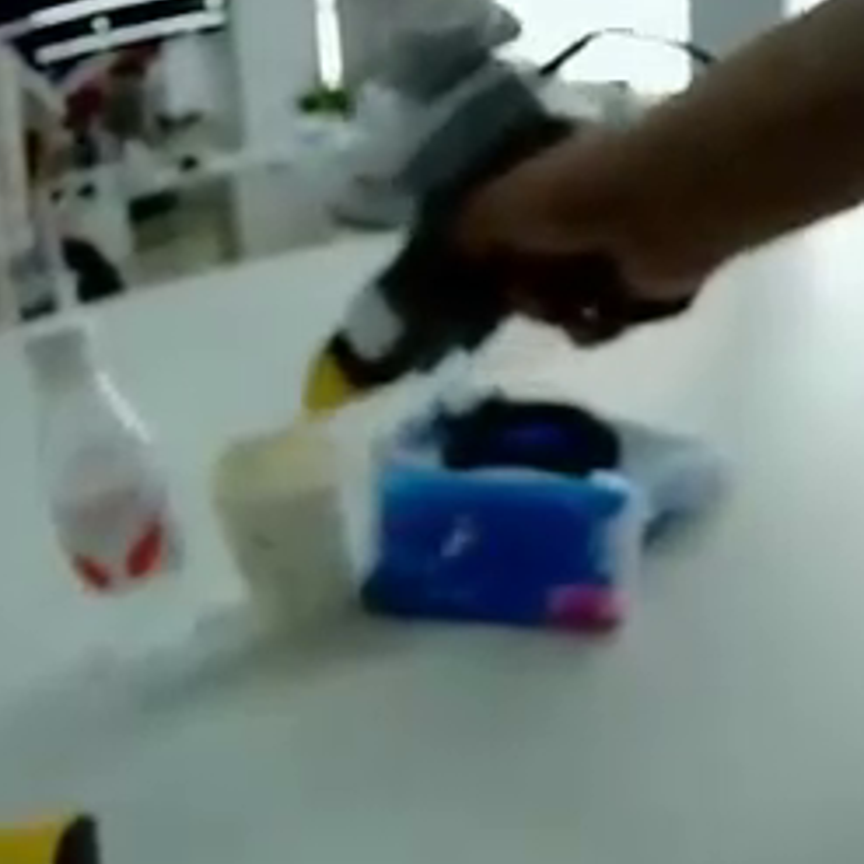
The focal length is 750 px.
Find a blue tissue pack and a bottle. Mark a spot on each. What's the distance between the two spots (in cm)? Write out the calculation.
Blue tissue pack: at (519, 508), depth ~ 36.9 cm
Bottle: at (106, 508), depth ~ 27.5 cm
Difference in the image plane ~ 17.1 cm
Depth difference = 36.9 - 27.5 = 9.4 cm
Straight-line distance = sqrt(difference in the image plane**2 + depth difference**2) = sqrt(17.1**2 + 9.4**2) = 19.5 cm
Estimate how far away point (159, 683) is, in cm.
32.7
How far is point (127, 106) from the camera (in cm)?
462.6
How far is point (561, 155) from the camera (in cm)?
23.1
